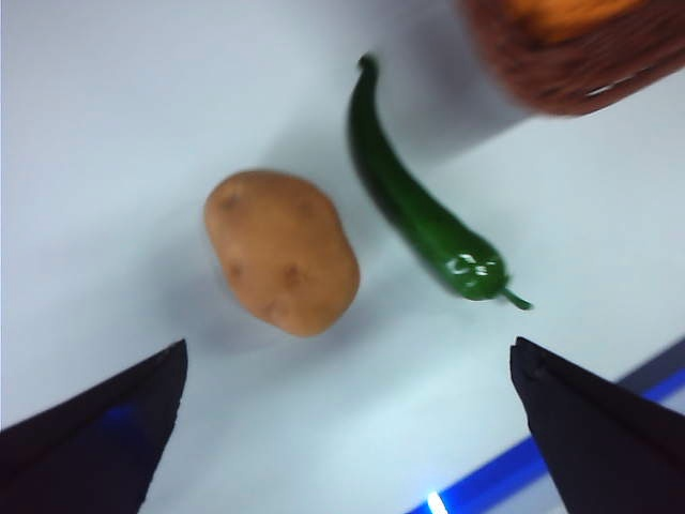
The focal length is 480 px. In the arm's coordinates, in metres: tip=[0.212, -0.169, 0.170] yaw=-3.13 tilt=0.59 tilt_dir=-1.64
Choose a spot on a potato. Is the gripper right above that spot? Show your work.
Potato: pixel (284, 252)
Spot straight below the gripper: (338, 363)
Offset right in the image ≈ -0.025 m
Offset up in the image ≈ 0.048 m
Image right, in the arm's axes = (cos(yaw), sin(yaw)) = (cos(-3.13), sin(-3.13)) = (-1.000, -0.012)
Image up, in the arm's axes = (-sin(yaw), cos(yaw)) = (0.012, -1.000)
Move = offset right * image right + offset up * image up = -0.025 * (-1.000, -0.012) + 0.048 * (0.012, -1.000) = (0.026, -0.048) m
Target = tip + move = (0.212, -0.169) + (0.026, -0.048) = (0.238, -0.217) m
Length of the move = sqrt(0.026^2 + (-0.048)^2) = 0.055 m
Lined up (within 0.02 m)? 0.055 >= 0.02, so no
